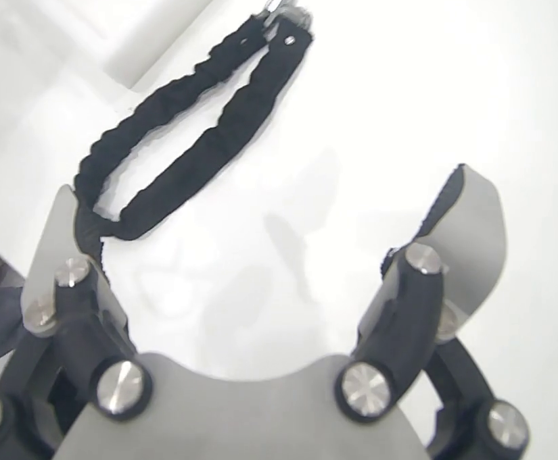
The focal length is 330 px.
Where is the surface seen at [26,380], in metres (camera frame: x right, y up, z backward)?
(-0.059, -0.036, -0.075)

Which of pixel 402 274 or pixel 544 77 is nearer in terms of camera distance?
pixel 402 274

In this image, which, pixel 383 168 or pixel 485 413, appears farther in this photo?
pixel 383 168

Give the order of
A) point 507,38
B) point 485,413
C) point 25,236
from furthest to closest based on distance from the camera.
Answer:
point 25,236 > point 507,38 > point 485,413

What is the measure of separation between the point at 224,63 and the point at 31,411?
264 mm

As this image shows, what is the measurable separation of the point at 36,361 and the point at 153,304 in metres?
0.230

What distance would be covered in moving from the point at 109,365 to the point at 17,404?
26 mm

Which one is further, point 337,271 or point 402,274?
point 337,271

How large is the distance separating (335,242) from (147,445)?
0.244 metres

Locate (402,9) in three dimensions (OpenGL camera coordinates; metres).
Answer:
(0.116, 0.199, -0.272)

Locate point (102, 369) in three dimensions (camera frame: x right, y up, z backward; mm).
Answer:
(-35, -28, -65)

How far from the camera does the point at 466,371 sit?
86 mm

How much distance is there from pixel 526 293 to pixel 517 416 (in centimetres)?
25.7

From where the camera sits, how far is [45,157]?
29.6 centimetres

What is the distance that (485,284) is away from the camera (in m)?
0.080

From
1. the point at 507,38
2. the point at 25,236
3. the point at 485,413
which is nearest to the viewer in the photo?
the point at 485,413

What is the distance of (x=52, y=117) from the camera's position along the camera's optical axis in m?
0.293

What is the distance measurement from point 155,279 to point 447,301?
264 mm

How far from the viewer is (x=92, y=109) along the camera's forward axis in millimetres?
291

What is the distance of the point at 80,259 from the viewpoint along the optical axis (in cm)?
8.4

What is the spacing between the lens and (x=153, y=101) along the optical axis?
0.263 meters

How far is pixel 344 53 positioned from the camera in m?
0.277

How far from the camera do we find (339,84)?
0.916 feet
